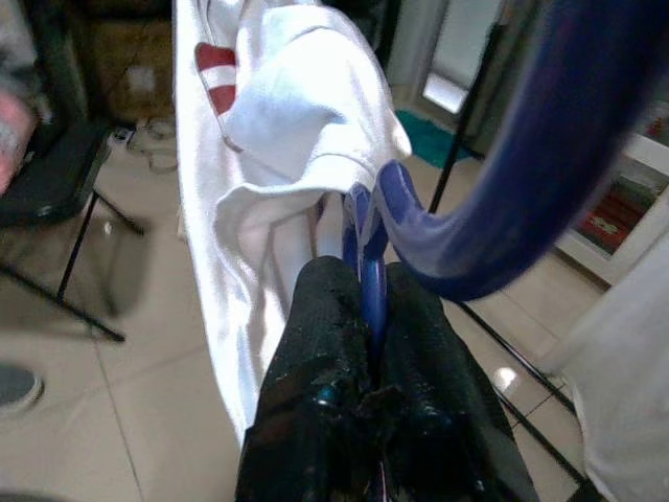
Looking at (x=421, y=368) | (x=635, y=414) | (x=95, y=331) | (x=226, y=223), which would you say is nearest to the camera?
(x=421, y=368)

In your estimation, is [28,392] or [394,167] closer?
[394,167]

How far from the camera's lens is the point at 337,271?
0.079 metres

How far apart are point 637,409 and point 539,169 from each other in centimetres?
97.6

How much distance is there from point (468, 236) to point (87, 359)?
1128 millimetres

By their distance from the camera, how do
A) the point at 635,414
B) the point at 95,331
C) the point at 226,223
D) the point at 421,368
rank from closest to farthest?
the point at 421,368 < the point at 226,223 < the point at 635,414 < the point at 95,331

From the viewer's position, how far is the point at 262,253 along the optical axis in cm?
15.0

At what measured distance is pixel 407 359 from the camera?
6.5 centimetres

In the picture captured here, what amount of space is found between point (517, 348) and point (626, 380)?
0.286 m

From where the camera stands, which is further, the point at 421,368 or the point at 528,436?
the point at 528,436

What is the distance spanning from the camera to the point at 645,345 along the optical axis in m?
0.817

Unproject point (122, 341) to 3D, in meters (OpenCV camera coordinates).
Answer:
(-0.517, 0.233, 1.030)

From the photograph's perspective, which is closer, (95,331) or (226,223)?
(226,223)

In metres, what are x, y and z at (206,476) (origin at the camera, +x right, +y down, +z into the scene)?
(-0.249, 0.451, 0.823)

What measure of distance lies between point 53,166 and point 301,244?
93.7cm

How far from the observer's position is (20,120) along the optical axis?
33.49 inches

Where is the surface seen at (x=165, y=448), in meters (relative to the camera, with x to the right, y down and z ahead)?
(-0.342, 0.411, 0.855)

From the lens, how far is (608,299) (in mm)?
888

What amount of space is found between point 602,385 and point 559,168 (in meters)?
1.053

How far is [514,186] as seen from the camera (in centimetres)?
6.4

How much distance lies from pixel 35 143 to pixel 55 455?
0.644 metres

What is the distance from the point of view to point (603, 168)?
0.062m

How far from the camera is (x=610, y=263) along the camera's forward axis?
125.5 cm
